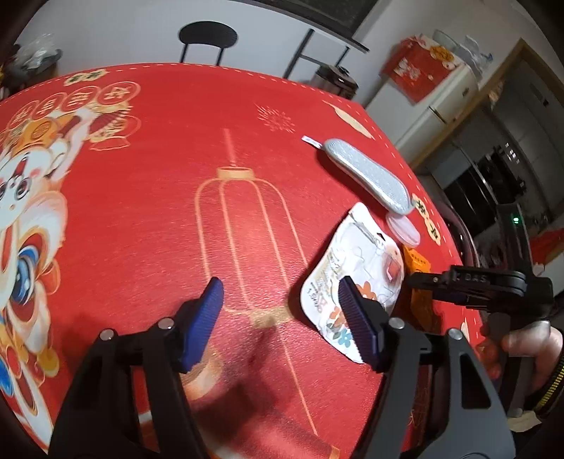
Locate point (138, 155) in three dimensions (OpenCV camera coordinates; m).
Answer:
(-0.147, -0.072, 0.177)

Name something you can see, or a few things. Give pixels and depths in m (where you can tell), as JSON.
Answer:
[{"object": "white pack", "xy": [360, 254], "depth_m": 0.215}, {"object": "black stool", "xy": [208, 35]}, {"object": "rice cooker", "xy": [335, 81], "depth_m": 0.972}]

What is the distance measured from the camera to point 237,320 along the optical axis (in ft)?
0.478

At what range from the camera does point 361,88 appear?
1484mm

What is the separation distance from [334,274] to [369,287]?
0.155 ft

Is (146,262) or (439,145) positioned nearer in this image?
(146,262)

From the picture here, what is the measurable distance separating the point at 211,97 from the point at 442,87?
5.221 feet

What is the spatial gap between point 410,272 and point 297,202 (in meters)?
0.172

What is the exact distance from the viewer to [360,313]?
0.283 feet

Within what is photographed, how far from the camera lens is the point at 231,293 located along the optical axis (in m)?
0.155

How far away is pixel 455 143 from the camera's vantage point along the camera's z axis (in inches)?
79.15

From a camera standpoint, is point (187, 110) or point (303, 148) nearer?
point (187, 110)

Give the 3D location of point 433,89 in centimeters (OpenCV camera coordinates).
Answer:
(106.6, -96.5, 101.4)

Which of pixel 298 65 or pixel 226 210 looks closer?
pixel 226 210

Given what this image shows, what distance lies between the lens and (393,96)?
1.312 meters

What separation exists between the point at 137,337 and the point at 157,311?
67 mm

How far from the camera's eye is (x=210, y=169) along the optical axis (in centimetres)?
20.6

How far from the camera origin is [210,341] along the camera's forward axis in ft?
0.427
